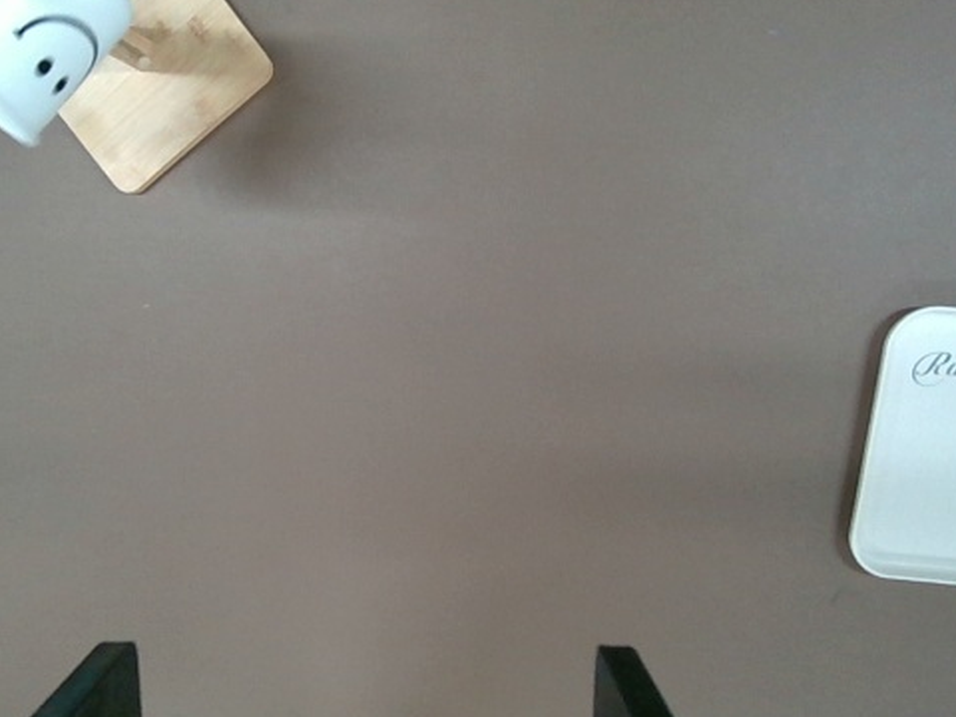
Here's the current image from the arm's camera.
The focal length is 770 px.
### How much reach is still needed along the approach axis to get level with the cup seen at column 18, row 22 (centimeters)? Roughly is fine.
19 cm

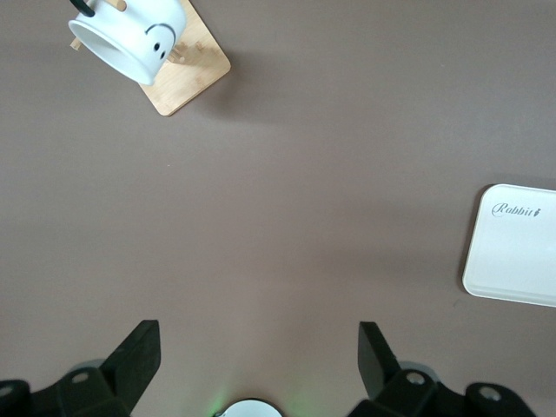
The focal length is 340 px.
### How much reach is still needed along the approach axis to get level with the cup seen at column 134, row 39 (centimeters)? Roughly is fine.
19 cm

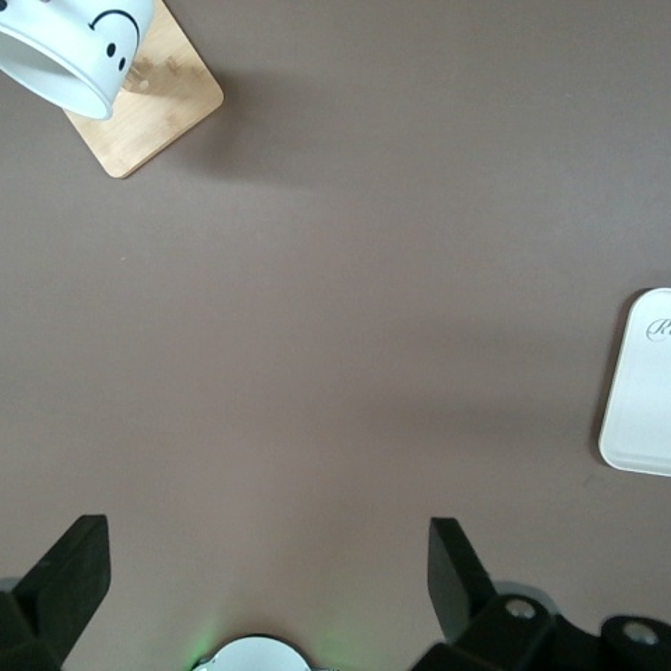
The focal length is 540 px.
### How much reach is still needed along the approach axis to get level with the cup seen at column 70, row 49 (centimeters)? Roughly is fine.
19 cm

